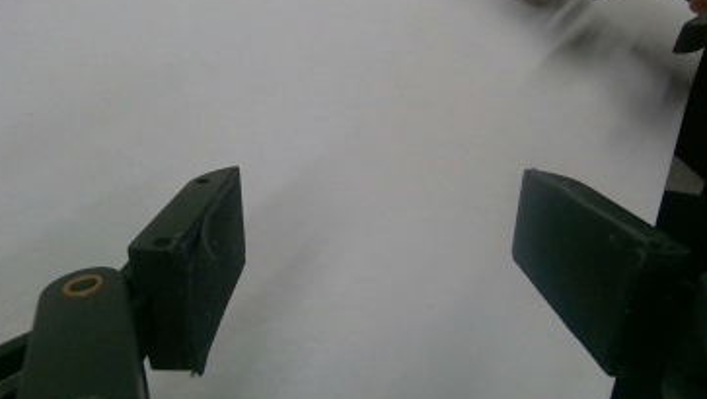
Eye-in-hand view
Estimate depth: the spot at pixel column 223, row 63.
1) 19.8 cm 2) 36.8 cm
1
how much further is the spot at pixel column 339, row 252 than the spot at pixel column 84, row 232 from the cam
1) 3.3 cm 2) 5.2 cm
1
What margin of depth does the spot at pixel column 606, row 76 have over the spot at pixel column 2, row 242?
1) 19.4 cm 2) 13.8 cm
1
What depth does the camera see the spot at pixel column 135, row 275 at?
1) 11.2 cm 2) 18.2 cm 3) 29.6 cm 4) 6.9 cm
4
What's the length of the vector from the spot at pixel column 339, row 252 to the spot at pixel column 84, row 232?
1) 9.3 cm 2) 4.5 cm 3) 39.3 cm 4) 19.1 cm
1
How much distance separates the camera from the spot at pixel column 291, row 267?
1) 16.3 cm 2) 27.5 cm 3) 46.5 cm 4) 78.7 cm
1
